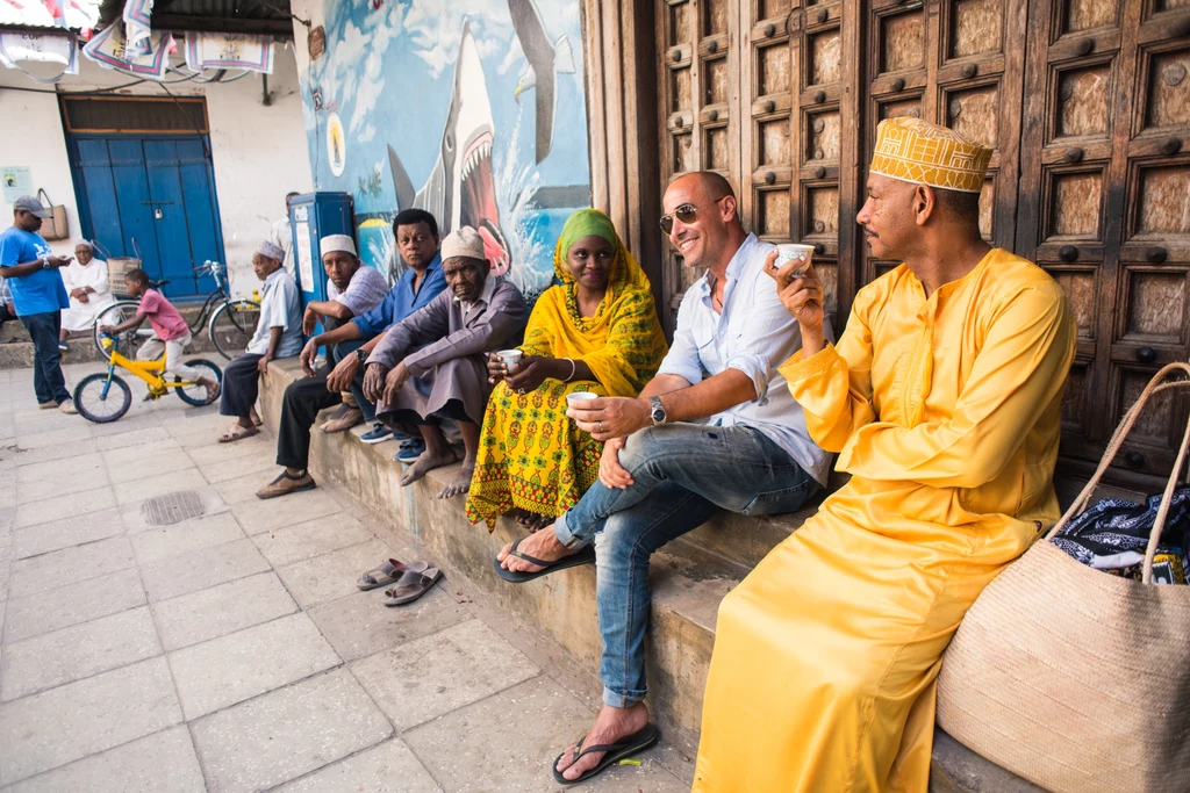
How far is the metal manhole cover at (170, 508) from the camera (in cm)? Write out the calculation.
Opposite edges: (143, 516), (202, 500)
True size ≈ 37.4 cm
Apparent size = sqrt((202 - 143)^2 + (516 - 500)^2) = 61 px
Focal length ≈ 810 px
Depth = focal length * true size / apparent size = 810 * 37.4 / 61 = 496.6 cm
